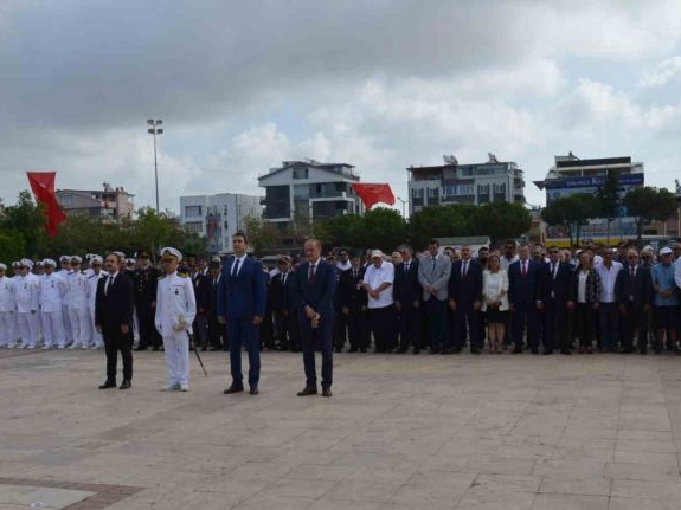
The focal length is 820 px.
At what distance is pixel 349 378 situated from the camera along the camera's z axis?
11.9m

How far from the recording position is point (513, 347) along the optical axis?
15504 millimetres

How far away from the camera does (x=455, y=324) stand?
14.9m

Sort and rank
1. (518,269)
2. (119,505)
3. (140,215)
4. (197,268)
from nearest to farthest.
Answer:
(119,505) → (518,269) → (197,268) → (140,215)

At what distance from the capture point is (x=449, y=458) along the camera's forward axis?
688cm

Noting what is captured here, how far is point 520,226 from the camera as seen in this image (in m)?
73.2

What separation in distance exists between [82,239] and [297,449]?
207 feet

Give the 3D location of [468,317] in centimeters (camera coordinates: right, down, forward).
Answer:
(231, 113, 1477)

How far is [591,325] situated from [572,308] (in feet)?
1.72

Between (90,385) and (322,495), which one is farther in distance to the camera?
(90,385)

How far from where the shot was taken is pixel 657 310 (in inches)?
551

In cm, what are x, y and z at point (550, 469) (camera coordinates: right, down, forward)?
(166, 170, 647)

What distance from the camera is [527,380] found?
36.5 ft

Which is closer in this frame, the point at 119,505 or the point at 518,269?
the point at 119,505

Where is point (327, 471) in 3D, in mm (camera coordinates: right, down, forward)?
(-104, 1737, 6554)

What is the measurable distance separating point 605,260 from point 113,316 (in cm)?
822

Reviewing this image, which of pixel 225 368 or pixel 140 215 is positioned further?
pixel 140 215

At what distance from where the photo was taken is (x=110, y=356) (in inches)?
449

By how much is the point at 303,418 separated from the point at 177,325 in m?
2.92

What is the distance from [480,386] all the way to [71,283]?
10.3 metres

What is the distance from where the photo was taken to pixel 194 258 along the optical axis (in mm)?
17910

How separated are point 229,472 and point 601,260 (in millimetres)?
10335

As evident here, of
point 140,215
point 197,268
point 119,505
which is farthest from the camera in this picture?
point 140,215
